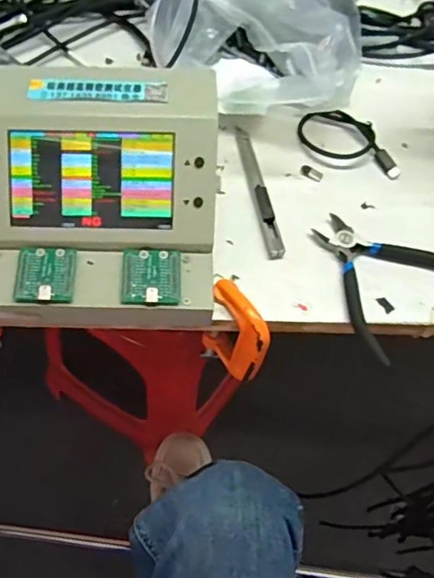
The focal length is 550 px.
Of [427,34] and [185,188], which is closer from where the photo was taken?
[185,188]

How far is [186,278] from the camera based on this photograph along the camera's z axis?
1.243ft

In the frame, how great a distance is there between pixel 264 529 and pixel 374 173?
299mm

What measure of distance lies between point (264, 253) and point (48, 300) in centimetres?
16.6

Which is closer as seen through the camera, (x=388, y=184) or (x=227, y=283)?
(x=227, y=283)

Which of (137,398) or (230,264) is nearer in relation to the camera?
(230,264)

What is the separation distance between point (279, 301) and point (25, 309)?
0.592ft

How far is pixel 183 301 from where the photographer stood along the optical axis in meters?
0.37

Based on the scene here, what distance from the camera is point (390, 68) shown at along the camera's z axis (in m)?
0.55

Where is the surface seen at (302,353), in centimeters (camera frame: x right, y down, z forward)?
(13.4, 10.6, 89.6)

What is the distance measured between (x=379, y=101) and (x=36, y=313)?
0.36 m

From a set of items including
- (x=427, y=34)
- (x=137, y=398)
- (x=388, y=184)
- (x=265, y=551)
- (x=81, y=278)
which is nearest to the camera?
(x=81, y=278)

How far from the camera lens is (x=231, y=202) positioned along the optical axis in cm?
44.9

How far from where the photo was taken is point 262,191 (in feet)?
1.47

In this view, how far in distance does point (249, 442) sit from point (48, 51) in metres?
0.69

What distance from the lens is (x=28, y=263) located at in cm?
36.5

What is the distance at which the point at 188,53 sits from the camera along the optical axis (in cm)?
50.6

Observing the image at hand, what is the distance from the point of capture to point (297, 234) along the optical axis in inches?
17.06

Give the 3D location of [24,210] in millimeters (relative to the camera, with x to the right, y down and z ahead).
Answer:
(-133, -53, 371)

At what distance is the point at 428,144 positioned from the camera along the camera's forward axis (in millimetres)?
505

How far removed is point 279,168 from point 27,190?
208mm

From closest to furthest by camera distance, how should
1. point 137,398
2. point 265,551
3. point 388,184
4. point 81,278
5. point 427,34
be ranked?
point 81,278 < point 265,551 < point 388,184 < point 427,34 < point 137,398

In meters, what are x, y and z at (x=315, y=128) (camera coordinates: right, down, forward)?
(0.081, -0.134, 0.500)
